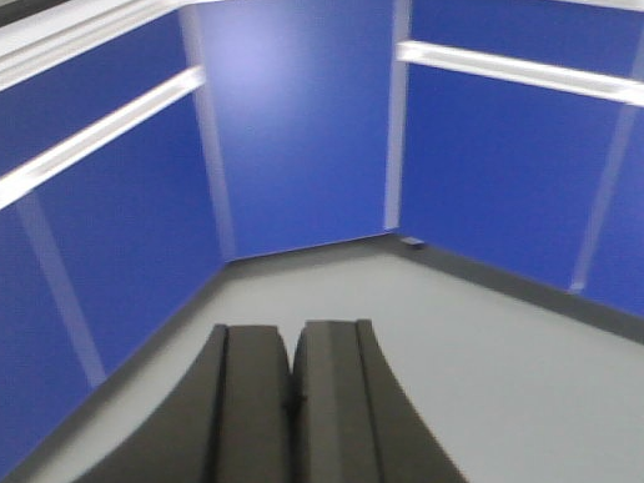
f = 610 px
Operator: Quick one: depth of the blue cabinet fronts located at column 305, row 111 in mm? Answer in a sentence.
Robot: In camera coordinates, the blue cabinet fronts located at column 305, row 111 have a depth of 1136 mm.
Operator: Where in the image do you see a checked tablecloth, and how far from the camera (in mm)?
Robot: There isn't a checked tablecloth in this view.
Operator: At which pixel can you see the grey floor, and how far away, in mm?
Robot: column 529, row 387, 1178 mm
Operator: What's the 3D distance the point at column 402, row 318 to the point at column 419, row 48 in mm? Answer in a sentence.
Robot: The direct distance between the point at column 402, row 318 and the point at column 419, row 48 works out to 547 mm.
